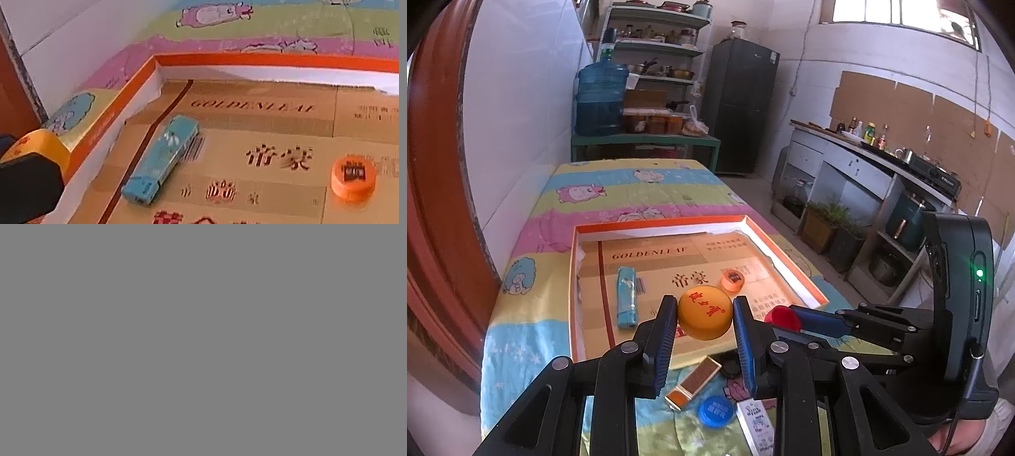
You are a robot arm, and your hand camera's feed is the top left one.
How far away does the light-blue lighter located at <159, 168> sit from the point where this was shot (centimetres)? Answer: Around 26.2 centimetres.
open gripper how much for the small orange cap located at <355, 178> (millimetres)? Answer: Around 30 millimetres.
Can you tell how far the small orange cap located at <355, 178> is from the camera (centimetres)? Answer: Around 22.9 centimetres.
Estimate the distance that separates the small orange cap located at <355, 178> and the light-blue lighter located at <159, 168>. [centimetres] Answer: Around 13.4 centimetres.
